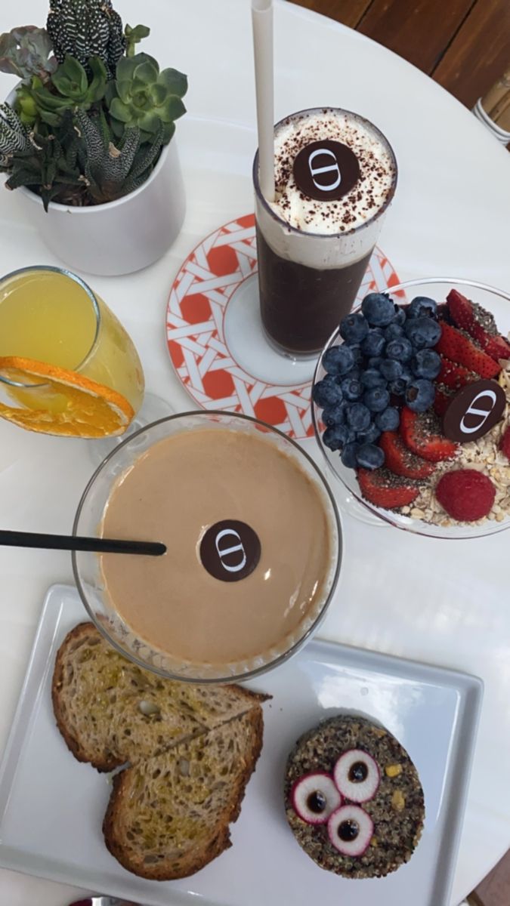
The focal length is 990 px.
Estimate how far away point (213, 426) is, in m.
0.489
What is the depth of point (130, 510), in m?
0.486
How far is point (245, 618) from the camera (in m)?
0.473
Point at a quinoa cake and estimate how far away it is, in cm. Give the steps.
Position in the image: (354, 797)
Endpoints: (326, 719), (381, 877)
Size in pixels = sqrt((381 - 326)^2 + (877 - 719)^2) = 167 px
Actual size: about 8.4 cm
Distance = focal length * actual size / size in pixels = 990 * 8.4 / 167 = 49.8 cm
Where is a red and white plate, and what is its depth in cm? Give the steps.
Position in the image: (237, 334)
Endpoints: (206, 237), (295, 439)
Size in pixels = sqrt((295 - 206)^2 + (439 - 237)^2) = 221 px
Actual size: about 12.0 cm
Distance = focal length * actual size / size in pixels = 990 * 12.0 / 221 = 53.8 cm
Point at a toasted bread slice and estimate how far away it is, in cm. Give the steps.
Position in the image: (130, 704)
Endpoints: (52, 689), (262, 701)
Size in pixels = sqrt((262 - 52)^2 + (701 - 689)^2) = 210 px
Actual size: about 11.0 cm
Distance = focal length * actual size / size in pixels = 990 * 11.0 / 210 = 51.9 cm
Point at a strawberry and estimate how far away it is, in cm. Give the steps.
Position in the image: (465, 352)
Endpoints: (441, 334), (496, 374)
Size in pixels = sqrt((496 - 441)^2 + (374 - 334)^2) = 68 px
Actual size: about 3.1 cm
Distance = focal length * actual size / size in pixels = 990 * 3.1 / 68 = 45.1 cm
